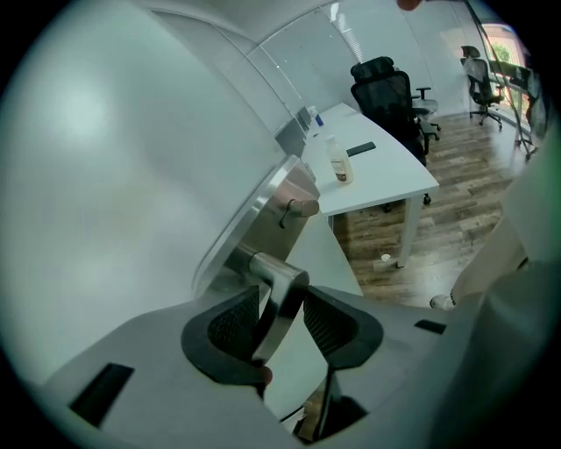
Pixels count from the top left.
### From the camera, how far is the brushed steel lever handle located at (x=273, y=273)?
around 85 mm

### Please report the distance between the lens and pixel (x=352, y=164).
around 524 mm

### I need to know which is nearer the camera, pixel (x=379, y=293) or pixel (x=334, y=145).
pixel (x=334, y=145)

### Need depth of pixel (x=381, y=172) from the camera.
around 407 mm

